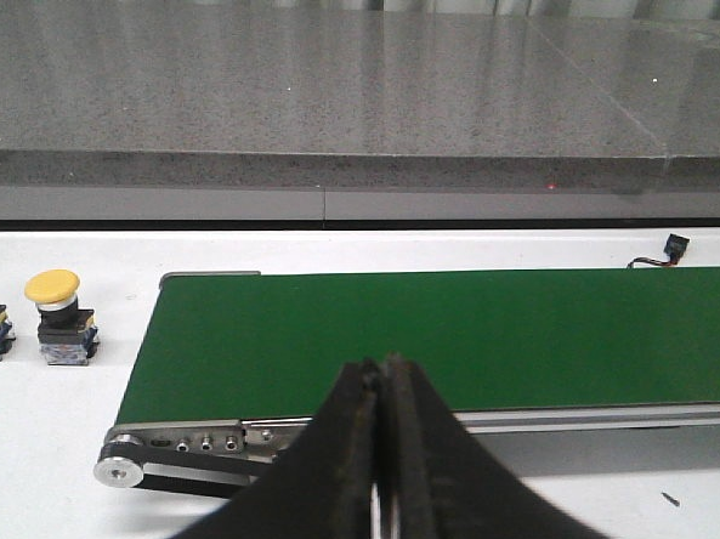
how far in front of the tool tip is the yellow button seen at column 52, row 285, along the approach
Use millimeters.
About 334 mm
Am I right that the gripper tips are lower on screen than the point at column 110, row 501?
No
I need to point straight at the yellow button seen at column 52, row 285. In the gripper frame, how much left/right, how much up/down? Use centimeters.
24.4 cm to the left / 10.4 cm down
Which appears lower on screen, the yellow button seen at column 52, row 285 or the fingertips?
The fingertips
